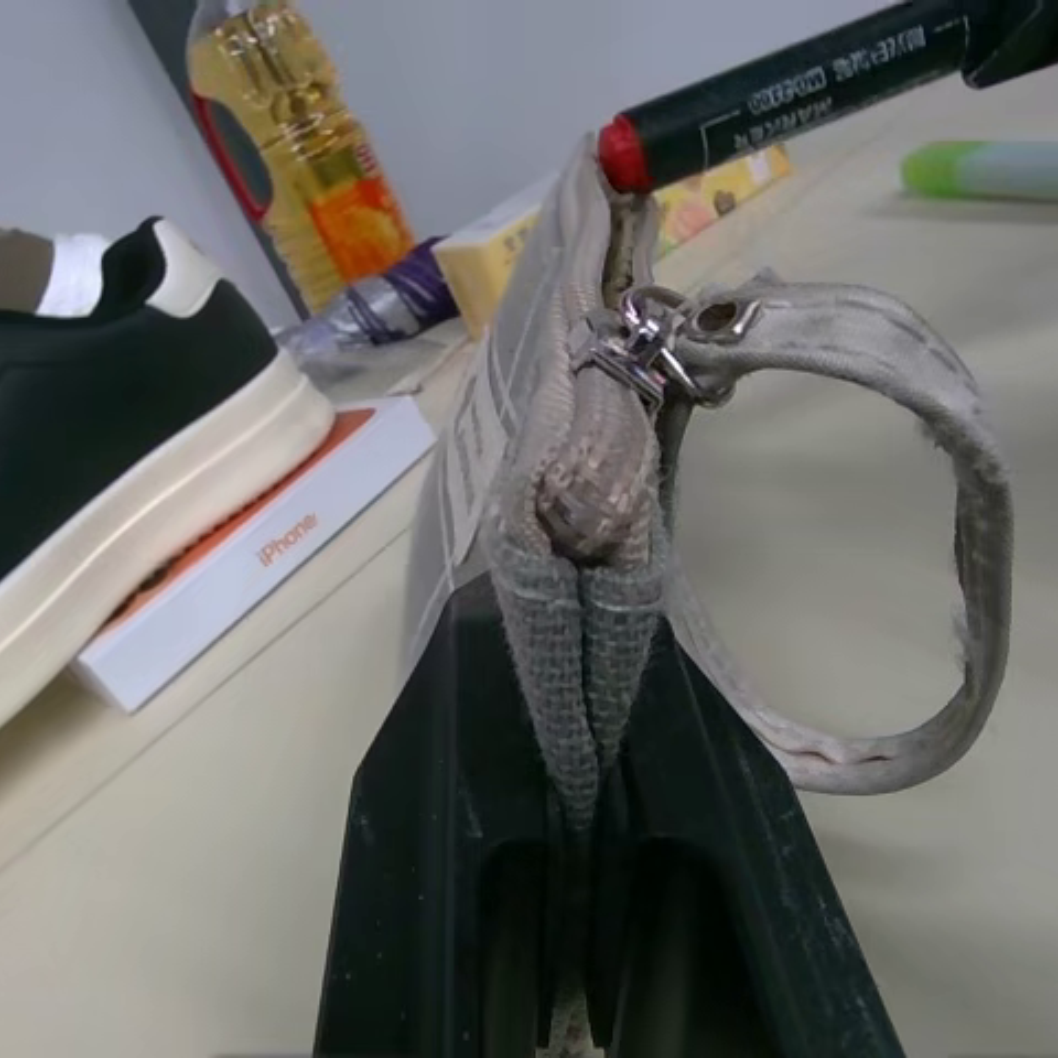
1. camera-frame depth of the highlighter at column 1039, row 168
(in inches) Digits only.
12.8
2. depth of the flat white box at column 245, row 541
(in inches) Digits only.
13.2
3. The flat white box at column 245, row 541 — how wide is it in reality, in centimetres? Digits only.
3.0
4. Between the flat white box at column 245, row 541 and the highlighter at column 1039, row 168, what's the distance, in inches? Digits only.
13.2
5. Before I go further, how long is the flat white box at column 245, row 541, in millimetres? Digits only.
177
